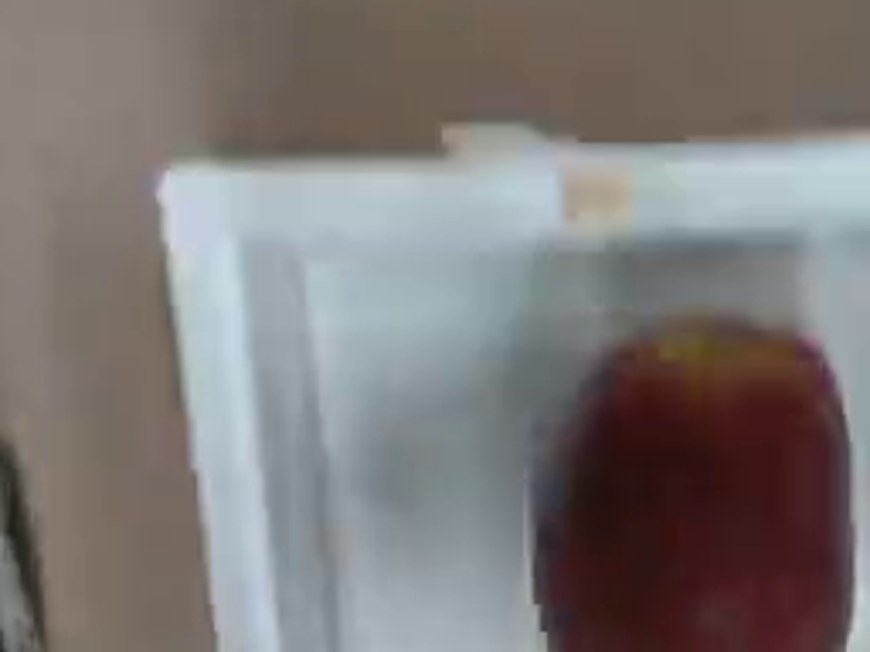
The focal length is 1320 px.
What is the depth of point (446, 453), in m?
0.307
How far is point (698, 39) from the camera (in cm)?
29.1
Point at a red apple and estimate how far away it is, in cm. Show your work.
Location: (698, 477)
Edge pixels: (535, 533), (851, 533)
Apparent size = 851 - 535 = 316 px
True size ≈ 6.2 cm
Distance from the camera = focal length * true size / apparent size = 1320 * 6.2 / 316 = 25.9 cm
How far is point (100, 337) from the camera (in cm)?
29.2
